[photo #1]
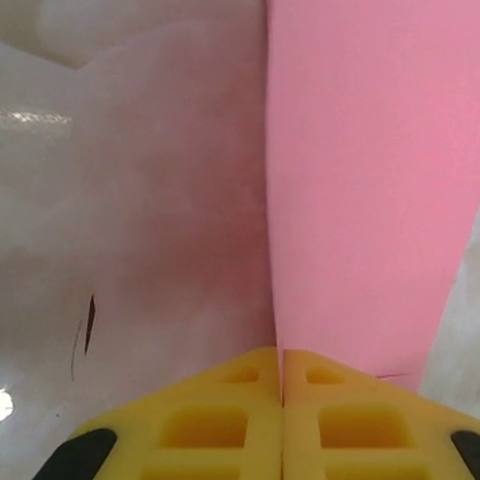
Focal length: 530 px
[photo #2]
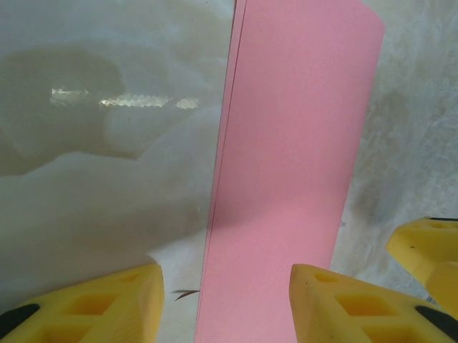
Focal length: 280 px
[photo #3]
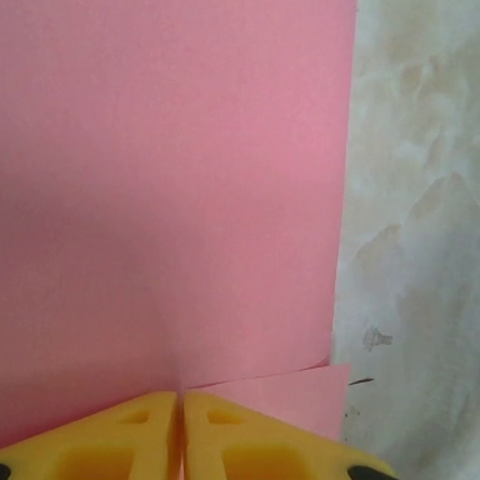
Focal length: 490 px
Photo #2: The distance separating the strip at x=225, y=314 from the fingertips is 4 cm.
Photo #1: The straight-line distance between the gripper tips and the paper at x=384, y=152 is 8 cm.
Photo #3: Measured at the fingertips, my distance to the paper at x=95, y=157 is 5 cm.
